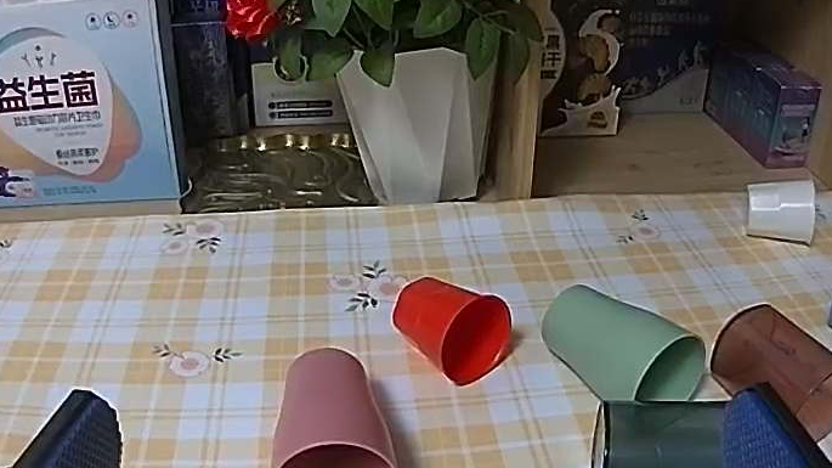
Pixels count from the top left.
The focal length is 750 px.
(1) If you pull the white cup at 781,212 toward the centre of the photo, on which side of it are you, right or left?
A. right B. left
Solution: B. left
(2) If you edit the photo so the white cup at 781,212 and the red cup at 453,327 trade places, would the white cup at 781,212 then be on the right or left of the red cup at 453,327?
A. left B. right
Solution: A. left
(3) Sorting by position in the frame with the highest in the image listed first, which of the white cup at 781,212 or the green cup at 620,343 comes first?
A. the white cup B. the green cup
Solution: A. the white cup
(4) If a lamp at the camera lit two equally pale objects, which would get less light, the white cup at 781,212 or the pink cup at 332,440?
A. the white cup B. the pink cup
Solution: A. the white cup
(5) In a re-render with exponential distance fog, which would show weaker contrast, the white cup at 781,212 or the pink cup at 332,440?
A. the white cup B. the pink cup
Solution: A. the white cup
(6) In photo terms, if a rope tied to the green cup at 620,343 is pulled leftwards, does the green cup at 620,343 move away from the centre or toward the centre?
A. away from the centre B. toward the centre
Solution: B. toward the centre
